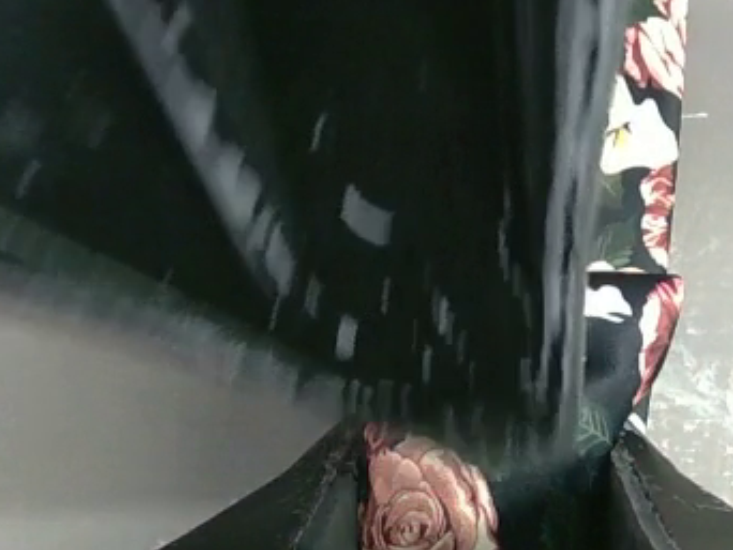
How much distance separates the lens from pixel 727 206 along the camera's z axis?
14.7 cm

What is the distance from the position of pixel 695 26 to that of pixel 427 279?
0.11 m

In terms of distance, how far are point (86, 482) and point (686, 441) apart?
109mm

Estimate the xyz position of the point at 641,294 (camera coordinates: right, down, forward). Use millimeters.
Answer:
(38, 3, 111)

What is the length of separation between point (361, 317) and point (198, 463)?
0.309 feet

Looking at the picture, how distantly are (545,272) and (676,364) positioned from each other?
0.09 metres

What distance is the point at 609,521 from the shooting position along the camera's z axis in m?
0.11

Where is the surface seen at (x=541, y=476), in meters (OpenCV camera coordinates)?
(0.023, 0.027, 0.109)

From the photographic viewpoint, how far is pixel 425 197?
0.210 ft

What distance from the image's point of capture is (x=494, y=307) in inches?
2.83

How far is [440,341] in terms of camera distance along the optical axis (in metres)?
0.07

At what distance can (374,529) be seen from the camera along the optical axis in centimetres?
11.1

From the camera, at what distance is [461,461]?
0.361 ft

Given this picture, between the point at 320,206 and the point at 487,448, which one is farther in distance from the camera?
the point at 487,448

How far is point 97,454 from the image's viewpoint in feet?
0.52

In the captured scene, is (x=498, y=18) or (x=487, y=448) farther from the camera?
(x=487, y=448)

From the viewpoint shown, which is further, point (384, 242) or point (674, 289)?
point (674, 289)

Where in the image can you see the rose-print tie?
(429,533)
